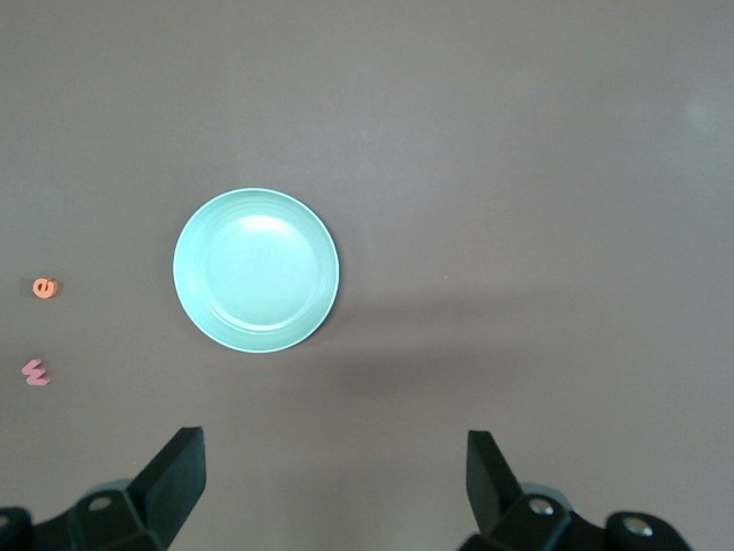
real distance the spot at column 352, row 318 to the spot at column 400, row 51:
12.8 in
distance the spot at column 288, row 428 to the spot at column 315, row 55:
18.3 in
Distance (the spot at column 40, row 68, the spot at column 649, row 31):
28.4 in
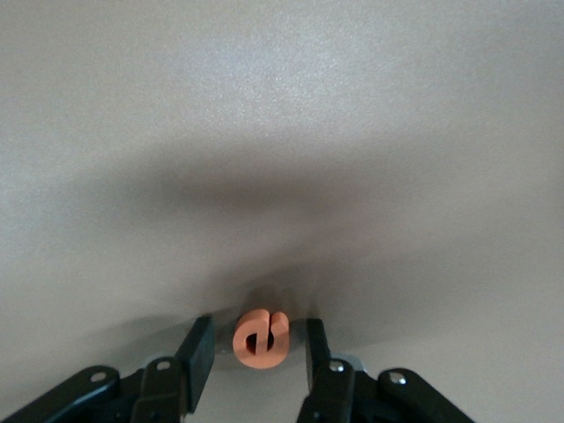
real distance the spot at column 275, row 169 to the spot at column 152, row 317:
3.4 in
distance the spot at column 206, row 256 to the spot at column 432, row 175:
4.0 in
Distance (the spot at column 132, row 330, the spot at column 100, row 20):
5.1 in
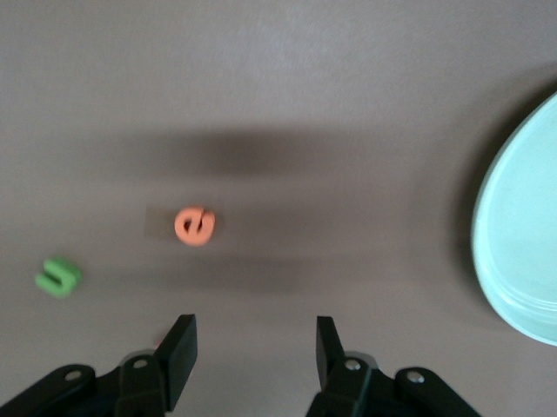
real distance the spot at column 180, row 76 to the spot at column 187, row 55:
0.5 in
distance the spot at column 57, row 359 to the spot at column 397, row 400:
11.1 in
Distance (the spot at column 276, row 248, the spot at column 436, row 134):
5.2 in
